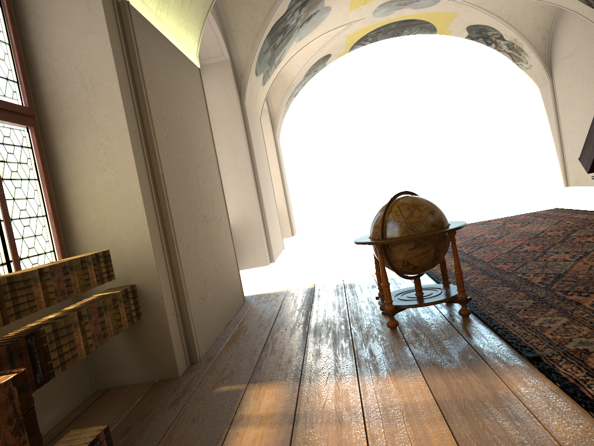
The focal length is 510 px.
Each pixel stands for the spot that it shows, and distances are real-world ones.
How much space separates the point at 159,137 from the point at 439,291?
3.63m

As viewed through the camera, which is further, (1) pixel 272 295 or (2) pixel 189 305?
(1) pixel 272 295

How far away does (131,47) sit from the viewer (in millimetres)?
5478

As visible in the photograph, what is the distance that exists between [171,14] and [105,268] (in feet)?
13.5

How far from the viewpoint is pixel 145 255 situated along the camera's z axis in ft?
17.1

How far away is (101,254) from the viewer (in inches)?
182

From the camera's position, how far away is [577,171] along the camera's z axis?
64.1ft

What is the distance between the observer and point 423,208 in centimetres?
557

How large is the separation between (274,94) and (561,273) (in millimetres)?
15684

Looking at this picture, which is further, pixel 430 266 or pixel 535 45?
pixel 535 45

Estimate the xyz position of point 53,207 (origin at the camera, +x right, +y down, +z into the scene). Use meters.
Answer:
(-2.39, -0.26, 5.06)

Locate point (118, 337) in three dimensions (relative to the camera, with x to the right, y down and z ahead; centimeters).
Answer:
(-184, 108, 532)

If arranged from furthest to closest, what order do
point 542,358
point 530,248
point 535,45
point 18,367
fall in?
point 535,45, point 530,248, point 542,358, point 18,367

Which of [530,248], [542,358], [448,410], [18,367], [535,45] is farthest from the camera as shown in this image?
[535,45]

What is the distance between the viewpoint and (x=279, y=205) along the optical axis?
20.9 metres

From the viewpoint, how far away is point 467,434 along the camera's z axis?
3135 mm

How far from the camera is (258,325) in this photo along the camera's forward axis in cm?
690

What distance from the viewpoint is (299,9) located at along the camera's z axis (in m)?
13.7

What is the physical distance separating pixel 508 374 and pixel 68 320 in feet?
11.0

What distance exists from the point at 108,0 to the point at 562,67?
1879 cm

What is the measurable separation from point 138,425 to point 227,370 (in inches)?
46.5

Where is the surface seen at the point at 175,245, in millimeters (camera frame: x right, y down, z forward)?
(-1335, 139, 5652)
